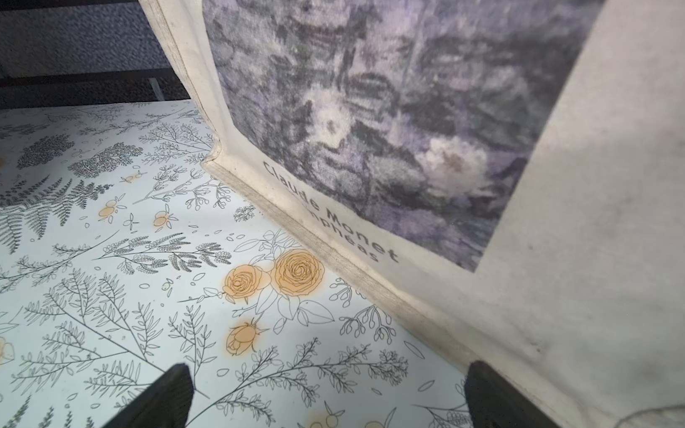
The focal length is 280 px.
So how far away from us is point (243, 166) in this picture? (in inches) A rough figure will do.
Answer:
Roughly 10 in
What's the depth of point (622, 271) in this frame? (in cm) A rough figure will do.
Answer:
Roughly 8 cm
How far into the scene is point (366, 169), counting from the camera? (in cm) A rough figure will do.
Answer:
Roughly 12 cm
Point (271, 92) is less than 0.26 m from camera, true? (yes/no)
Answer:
Yes
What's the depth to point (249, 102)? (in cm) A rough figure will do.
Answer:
Roughly 15 cm
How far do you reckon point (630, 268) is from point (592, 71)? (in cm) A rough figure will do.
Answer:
Roughly 5 cm
